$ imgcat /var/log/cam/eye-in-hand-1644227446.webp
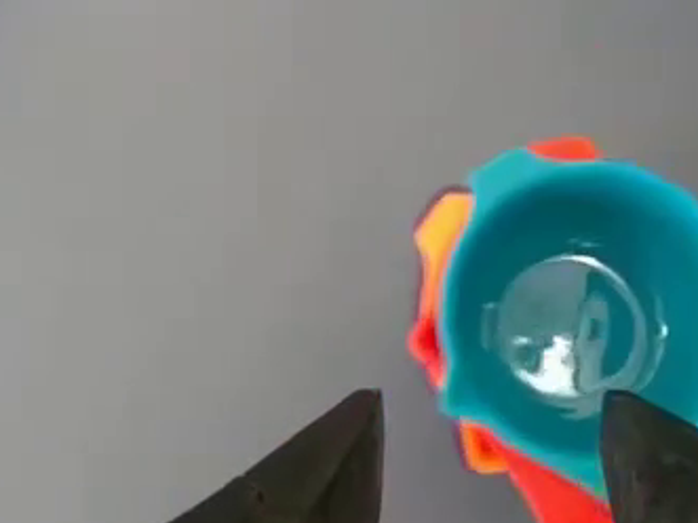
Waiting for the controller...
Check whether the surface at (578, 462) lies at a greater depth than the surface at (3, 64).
No
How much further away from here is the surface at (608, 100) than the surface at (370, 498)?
11.0 cm
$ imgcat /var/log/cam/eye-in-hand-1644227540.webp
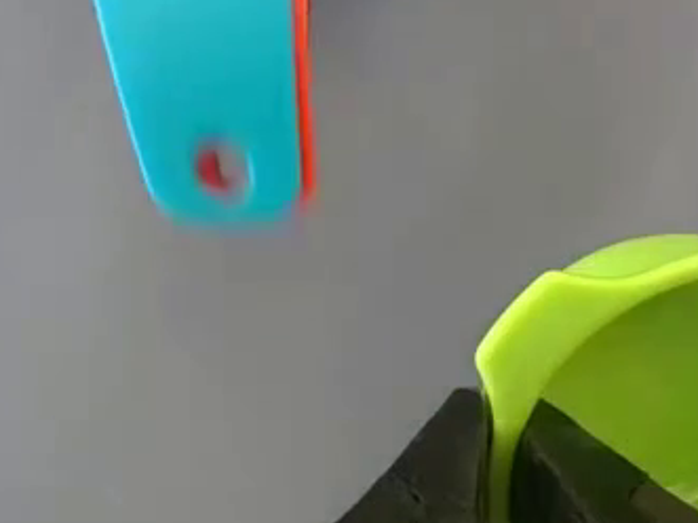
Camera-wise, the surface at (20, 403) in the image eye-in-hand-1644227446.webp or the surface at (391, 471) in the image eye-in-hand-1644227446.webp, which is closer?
The surface at (391, 471) in the image eye-in-hand-1644227446.webp
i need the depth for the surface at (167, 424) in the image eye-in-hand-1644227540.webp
19.0 cm
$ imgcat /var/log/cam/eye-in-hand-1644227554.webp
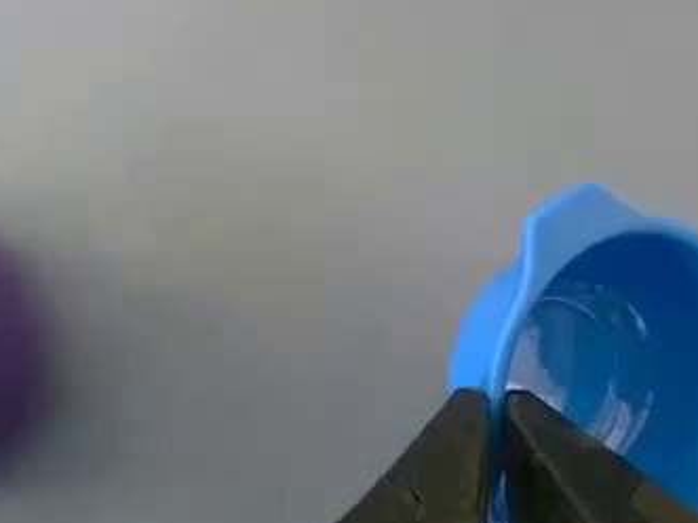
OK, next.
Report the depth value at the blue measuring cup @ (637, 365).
13.0 cm
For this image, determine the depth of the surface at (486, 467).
7.8 cm
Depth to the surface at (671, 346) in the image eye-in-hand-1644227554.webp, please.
12.5 cm
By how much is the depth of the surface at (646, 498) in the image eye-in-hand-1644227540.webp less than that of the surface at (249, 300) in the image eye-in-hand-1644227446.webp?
14.9 cm
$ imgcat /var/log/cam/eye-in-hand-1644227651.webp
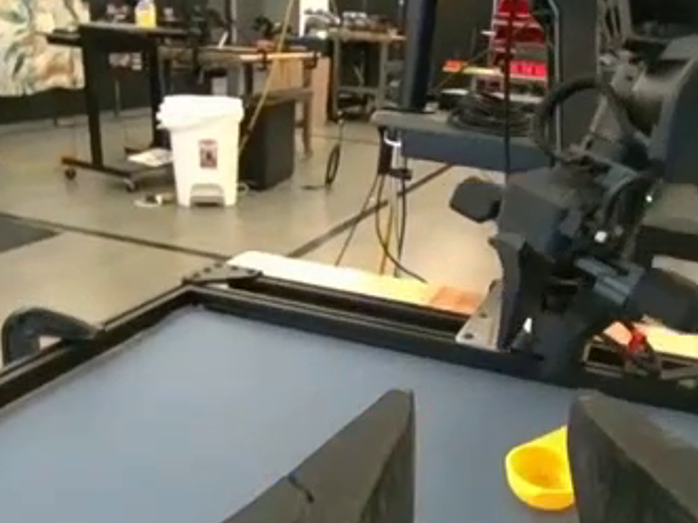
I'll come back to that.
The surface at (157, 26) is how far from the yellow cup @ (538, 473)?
436.0 cm
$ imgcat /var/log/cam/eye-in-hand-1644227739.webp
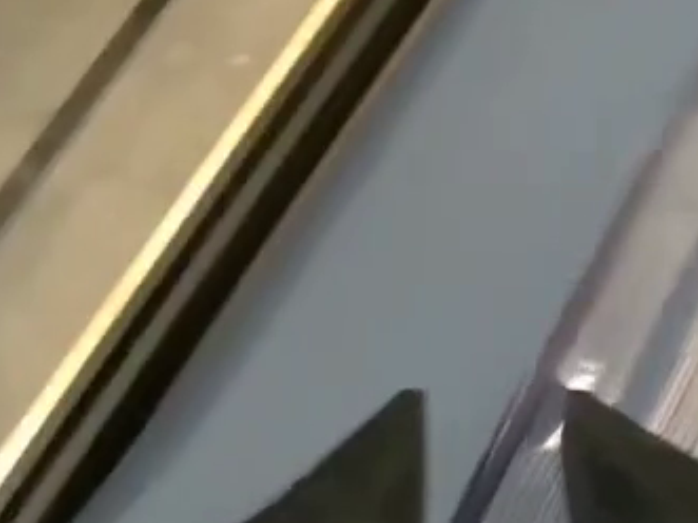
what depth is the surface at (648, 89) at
21.4 cm
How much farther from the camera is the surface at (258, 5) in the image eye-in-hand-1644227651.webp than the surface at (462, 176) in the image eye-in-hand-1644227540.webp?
508.4 cm
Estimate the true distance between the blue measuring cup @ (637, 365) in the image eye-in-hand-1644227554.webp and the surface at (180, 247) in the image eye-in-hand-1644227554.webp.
11.0 cm
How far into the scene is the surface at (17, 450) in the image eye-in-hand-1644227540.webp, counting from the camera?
19.3 cm
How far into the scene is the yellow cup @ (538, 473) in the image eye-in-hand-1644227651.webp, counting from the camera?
43.8 cm
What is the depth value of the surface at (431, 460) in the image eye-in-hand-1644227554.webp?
7.7 cm
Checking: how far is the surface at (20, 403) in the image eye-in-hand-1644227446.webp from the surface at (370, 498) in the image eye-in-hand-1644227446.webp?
16.9 cm
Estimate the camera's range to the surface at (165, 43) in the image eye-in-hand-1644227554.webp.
17.7 cm
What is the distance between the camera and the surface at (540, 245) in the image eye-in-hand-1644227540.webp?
17.8 cm
